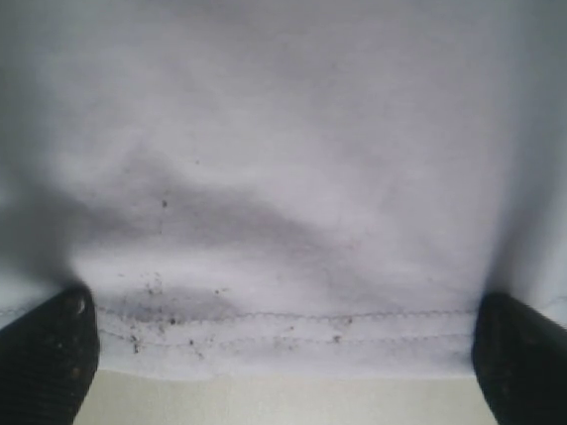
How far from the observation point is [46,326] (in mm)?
96

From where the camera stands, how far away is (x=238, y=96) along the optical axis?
0.095 metres

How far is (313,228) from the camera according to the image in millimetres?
111

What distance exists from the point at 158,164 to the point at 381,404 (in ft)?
0.274

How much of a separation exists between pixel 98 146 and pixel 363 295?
0.069 meters

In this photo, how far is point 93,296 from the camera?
11.5 centimetres

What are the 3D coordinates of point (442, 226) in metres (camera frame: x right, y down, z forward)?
(0.036, 0.003, 0.110)

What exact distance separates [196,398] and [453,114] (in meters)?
0.095

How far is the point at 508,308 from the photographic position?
4.19 inches

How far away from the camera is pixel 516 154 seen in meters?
0.102

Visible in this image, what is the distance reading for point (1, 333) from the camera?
93mm

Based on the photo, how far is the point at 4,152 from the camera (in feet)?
0.329

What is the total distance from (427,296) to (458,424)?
0.039 meters

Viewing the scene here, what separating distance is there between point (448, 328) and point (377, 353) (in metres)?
0.019

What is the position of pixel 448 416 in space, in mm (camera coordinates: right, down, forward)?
(43, 53, 130)

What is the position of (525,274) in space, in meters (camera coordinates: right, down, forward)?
(0.056, 0.014, 0.115)

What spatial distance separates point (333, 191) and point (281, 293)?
0.030m

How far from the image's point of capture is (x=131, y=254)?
0.112 meters
